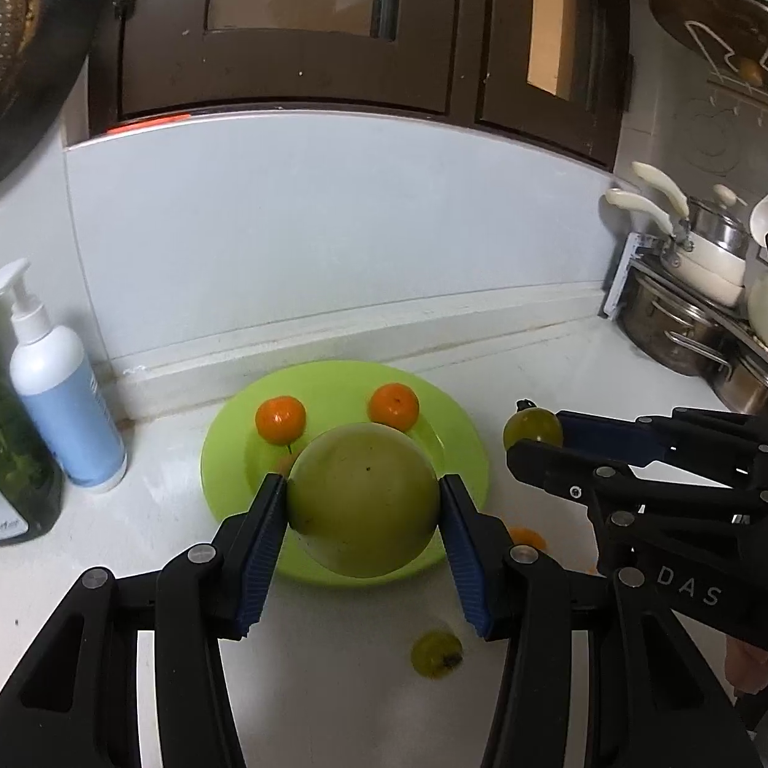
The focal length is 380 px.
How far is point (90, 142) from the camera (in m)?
0.173
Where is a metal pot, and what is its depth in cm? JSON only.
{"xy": [654, 311], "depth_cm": 45.3}
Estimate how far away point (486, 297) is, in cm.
44.2
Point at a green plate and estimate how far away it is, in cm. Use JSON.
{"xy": [333, 392], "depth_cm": 34.9}
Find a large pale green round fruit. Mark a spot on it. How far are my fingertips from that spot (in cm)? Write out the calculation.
Where the fingertips would meet: pixel (361, 484), depth ≈ 13.1 cm
Large pale green round fruit: pixel (360, 486), depth ≈ 9.7 cm
Forward = object depth - fingertip depth = 9.7 - 13.1 = -3.4 cm
Right of the fingertips ≈ 0.0 cm
Down from the fingertips ≈ -0.8 cm
Straight-line distance = sqrt(forward^2 + right^2 + down^2) = sqrt((-3.4)^2 + 0.0^2 + (-0.8)^2) = 3.5 cm
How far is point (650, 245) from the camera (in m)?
0.490
